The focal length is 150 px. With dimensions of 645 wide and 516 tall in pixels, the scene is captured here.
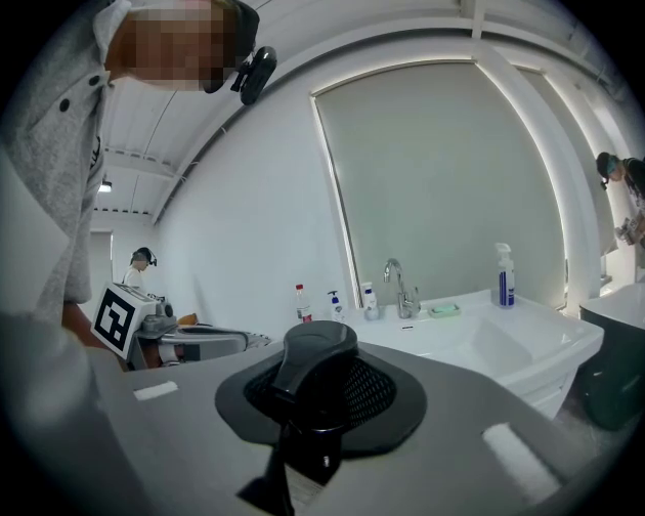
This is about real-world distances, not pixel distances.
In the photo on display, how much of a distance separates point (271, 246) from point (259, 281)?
27.7cm

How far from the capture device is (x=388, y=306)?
68.9 centimetres

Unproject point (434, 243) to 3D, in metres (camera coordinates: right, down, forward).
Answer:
(0.616, -0.083, 0.739)

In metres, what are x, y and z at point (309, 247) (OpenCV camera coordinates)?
(-0.073, -0.061, 0.875)

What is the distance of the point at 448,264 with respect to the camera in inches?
27.90

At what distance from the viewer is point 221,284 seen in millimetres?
1291

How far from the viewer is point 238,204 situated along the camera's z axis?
3.771 ft

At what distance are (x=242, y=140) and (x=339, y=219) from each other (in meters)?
1.235

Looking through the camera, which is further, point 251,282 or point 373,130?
point 251,282

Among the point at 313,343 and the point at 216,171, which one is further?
the point at 216,171

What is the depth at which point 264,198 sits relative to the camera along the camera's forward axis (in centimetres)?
102.5

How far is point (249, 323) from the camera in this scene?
1.144 meters

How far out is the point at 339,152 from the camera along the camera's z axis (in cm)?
93.5

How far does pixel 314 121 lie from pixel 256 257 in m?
1.041

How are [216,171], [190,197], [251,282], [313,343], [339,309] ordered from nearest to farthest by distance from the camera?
[313,343]
[339,309]
[251,282]
[216,171]
[190,197]

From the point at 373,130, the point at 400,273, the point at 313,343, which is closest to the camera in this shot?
the point at 313,343

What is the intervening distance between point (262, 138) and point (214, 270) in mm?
1276

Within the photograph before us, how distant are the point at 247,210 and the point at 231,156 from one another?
0.675 m

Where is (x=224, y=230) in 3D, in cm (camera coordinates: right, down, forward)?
(-86.9, -24.2, 123.6)

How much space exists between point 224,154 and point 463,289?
2.247 meters

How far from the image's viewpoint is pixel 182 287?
1771 millimetres

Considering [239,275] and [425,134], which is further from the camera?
[239,275]

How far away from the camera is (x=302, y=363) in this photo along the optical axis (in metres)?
0.062
